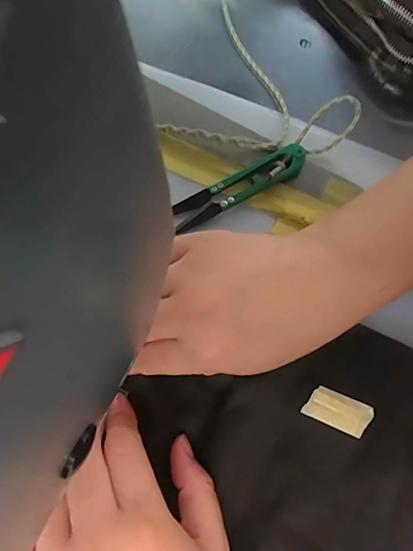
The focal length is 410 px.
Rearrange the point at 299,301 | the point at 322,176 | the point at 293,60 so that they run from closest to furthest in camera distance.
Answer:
the point at 299,301 → the point at 322,176 → the point at 293,60

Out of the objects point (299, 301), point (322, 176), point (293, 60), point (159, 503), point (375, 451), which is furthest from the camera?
point (293, 60)

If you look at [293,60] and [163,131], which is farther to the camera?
[293,60]

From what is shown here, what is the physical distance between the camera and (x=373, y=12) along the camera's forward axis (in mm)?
302

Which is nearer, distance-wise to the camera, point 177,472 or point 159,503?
point 159,503

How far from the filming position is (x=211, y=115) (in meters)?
0.303

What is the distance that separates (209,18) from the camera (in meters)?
0.334

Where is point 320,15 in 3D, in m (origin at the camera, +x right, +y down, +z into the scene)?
(0.094, -0.212, 0.332)

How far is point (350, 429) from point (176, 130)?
0.221 metres

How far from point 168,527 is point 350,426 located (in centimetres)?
11.1

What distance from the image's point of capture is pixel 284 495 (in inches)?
8.51

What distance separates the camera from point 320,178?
0.928 feet

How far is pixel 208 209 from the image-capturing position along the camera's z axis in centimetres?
27.3

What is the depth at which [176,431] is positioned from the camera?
225mm

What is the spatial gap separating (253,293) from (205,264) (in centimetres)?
2.7

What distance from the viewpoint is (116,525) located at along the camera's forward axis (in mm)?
162

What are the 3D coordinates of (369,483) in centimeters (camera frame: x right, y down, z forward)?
(8.5, 10.9, 21.3)

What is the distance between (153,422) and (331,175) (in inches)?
7.81

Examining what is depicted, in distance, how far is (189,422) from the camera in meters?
0.228

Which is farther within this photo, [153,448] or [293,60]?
[293,60]

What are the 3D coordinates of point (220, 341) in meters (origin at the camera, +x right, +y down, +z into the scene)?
(0.006, 0.030, 0.185)

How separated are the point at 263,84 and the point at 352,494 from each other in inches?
11.10
